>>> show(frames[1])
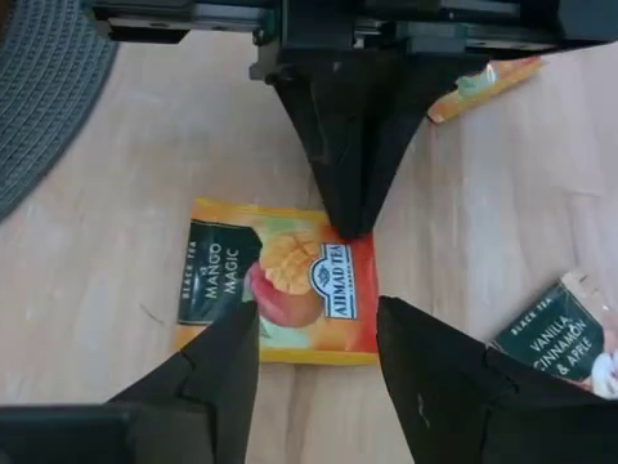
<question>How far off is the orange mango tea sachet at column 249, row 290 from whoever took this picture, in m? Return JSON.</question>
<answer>{"estimate_m": 0.156}</answer>
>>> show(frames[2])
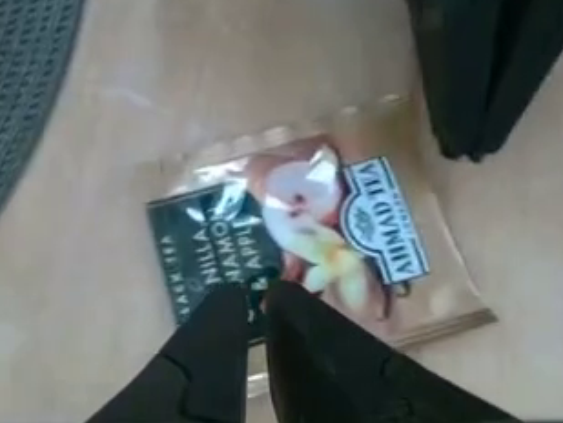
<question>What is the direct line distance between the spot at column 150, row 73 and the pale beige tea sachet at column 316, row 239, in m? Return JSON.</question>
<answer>{"estimate_m": 0.067}</answer>
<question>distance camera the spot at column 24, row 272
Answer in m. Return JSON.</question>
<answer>{"estimate_m": 0.152}</answer>
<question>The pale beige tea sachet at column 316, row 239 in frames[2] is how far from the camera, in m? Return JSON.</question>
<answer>{"estimate_m": 0.161}</answer>
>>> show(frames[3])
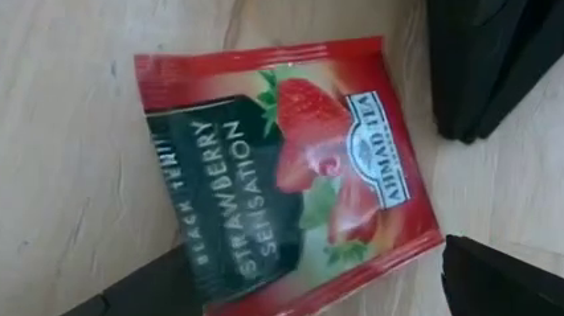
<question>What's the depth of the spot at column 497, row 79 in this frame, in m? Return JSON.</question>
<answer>{"estimate_m": 0.115}</answer>
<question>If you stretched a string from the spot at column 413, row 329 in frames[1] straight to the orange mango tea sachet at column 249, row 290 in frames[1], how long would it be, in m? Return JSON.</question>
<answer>{"estimate_m": 0.083}</answer>
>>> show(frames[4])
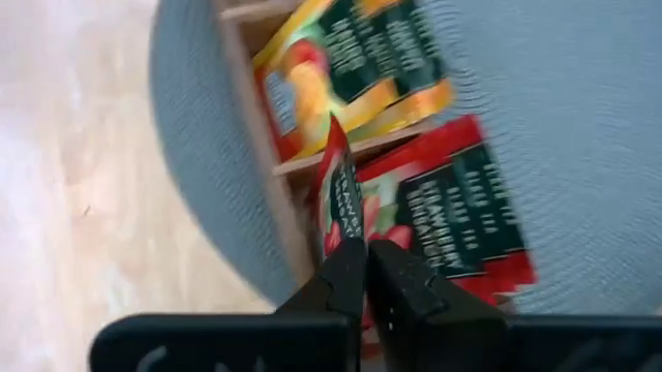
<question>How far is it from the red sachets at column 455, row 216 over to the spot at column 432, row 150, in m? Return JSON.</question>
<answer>{"estimate_m": 0.027}</answer>
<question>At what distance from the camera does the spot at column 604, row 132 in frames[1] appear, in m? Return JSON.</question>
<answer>{"estimate_m": 0.220}</answer>
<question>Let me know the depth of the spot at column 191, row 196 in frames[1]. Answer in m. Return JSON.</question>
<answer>{"estimate_m": 0.171}</answer>
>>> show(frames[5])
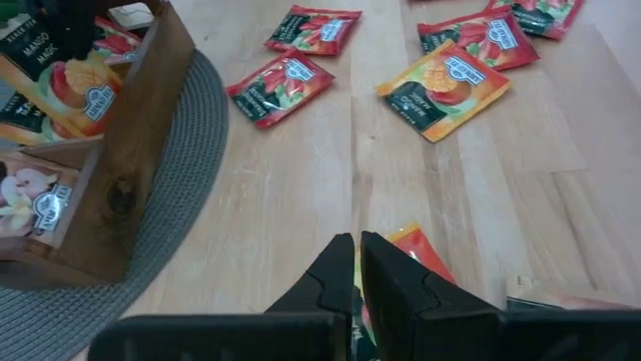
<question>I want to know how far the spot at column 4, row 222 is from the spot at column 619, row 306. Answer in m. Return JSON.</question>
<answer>{"estimate_m": 0.334}</answer>
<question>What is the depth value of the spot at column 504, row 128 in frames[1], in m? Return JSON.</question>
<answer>{"estimate_m": 0.211}</answer>
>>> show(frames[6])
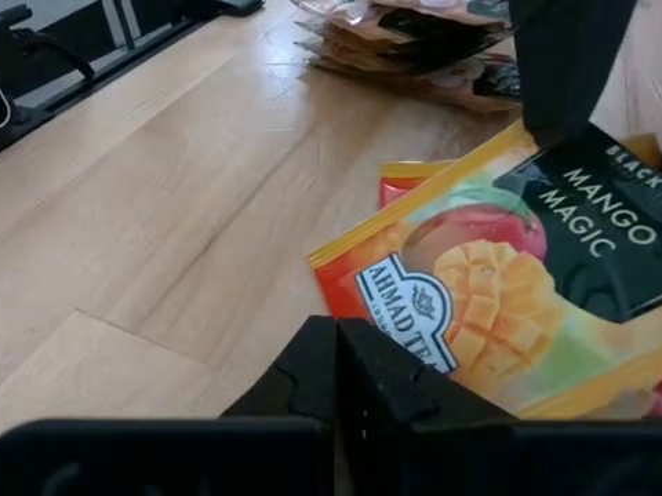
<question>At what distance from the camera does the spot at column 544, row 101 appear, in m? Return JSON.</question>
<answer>{"estimate_m": 0.133}</answer>
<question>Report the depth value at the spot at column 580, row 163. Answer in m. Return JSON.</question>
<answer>{"estimate_m": 0.127}</answer>
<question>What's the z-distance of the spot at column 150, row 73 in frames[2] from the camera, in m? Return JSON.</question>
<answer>{"estimate_m": 0.168}</answer>
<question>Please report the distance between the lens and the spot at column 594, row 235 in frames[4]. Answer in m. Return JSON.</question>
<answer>{"estimate_m": 0.197}</answer>
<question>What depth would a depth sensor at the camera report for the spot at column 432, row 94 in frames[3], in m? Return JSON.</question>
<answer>{"estimate_m": 0.119}</answer>
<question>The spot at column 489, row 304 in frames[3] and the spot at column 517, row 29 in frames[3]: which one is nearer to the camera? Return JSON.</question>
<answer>{"estimate": "spot at column 489, row 304 in frames[3]"}</answer>
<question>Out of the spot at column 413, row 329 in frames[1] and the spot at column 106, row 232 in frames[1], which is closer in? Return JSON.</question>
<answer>{"estimate": "spot at column 413, row 329 in frames[1]"}</answer>
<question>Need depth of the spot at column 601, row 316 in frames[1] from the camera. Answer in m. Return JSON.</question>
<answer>{"estimate_m": 0.177}</answer>
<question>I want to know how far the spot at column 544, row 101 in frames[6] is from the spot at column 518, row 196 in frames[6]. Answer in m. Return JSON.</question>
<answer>{"estimate_m": 0.029}</answer>
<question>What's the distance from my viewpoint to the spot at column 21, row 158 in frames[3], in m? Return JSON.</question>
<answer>{"estimate_m": 0.093}</answer>
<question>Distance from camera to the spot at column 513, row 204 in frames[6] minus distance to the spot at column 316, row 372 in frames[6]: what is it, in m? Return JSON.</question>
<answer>{"estimate_m": 0.054}</answer>
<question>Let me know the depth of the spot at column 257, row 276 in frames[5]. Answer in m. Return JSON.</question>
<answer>{"estimate_m": 0.192}</answer>
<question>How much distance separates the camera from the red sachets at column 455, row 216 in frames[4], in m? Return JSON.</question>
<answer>{"estimate_m": 0.127}</answer>
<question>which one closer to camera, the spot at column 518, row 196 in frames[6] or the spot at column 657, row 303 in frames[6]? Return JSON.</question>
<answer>{"estimate": "spot at column 657, row 303 in frames[6]"}</answer>
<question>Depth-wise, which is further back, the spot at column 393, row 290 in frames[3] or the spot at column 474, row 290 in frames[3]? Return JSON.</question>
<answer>{"estimate": "spot at column 393, row 290 in frames[3]"}</answer>
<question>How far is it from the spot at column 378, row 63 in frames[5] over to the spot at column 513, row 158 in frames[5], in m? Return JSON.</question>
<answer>{"estimate_m": 0.131}</answer>
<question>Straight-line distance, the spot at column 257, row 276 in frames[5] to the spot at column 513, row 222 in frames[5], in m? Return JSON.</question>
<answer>{"estimate_m": 0.149}</answer>
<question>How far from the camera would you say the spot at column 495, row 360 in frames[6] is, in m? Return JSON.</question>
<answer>{"estimate_m": 0.111}</answer>
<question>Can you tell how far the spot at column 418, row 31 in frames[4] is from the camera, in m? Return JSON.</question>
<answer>{"estimate_m": 0.136}</answer>
